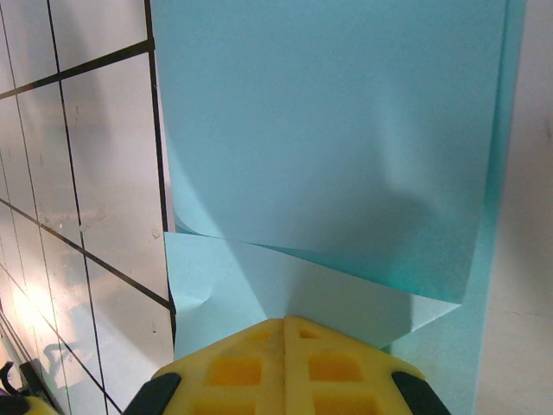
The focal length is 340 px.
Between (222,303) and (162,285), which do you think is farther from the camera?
(162,285)

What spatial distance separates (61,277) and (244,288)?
0.691 ft

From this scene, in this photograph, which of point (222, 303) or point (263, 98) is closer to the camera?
point (263, 98)

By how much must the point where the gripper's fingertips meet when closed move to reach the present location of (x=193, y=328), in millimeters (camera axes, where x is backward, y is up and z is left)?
(-32, -9, 32)

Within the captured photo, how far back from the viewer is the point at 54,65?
0.185 meters

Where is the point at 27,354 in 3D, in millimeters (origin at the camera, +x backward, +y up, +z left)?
(-432, -183, 318)

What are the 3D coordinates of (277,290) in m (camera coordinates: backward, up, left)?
(-0.094, -0.022, 0.000)

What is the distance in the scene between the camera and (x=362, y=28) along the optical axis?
0.066 m

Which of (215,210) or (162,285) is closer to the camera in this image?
(215,210)

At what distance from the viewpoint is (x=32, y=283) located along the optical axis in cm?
33.1

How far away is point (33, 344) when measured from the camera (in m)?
0.389

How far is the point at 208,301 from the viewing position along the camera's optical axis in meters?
0.117

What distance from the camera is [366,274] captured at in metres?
0.075

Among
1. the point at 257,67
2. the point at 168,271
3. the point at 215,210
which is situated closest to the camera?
the point at 257,67

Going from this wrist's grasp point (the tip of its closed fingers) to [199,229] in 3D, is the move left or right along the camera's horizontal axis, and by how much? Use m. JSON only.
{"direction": "left", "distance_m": 0.028}

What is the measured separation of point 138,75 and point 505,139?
0.120 metres

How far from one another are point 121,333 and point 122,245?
5.7cm

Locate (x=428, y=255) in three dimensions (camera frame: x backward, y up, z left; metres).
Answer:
(-0.065, -0.008, -0.029)

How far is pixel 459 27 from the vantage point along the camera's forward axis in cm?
5.5

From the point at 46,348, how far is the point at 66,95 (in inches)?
11.21

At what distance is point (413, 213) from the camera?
0.065 meters

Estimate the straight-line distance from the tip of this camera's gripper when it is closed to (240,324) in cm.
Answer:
1.9

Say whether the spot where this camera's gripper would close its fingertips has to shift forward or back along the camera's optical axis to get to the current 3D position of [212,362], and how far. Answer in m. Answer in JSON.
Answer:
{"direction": "back", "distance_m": 0.024}

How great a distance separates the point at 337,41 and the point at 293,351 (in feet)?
0.214

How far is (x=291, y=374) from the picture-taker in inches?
2.47

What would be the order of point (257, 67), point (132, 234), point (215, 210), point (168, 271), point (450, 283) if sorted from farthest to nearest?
1. point (132, 234)
2. point (168, 271)
3. point (215, 210)
4. point (257, 67)
5. point (450, 283)

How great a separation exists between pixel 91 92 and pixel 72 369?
0.776ft
